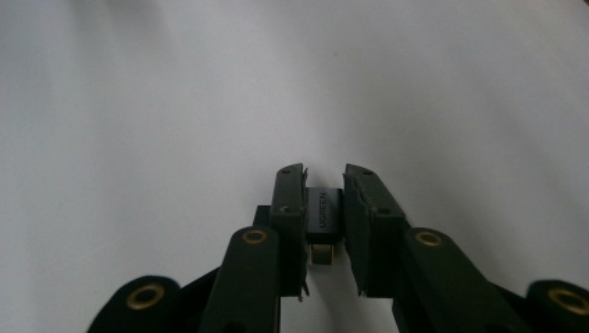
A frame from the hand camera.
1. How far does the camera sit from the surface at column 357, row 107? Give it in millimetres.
Roughly 126 mm from the viewpoint.
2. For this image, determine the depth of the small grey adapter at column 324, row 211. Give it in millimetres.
I'd estimate 87 mm.
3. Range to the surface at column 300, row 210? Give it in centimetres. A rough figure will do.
The depth is 7 cm.
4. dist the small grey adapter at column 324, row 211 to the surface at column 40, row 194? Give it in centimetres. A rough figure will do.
Somewhere around 11 cm.
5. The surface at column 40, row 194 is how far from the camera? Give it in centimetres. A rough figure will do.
Estimated at 12 cm.
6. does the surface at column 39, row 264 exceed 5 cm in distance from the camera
Yes.
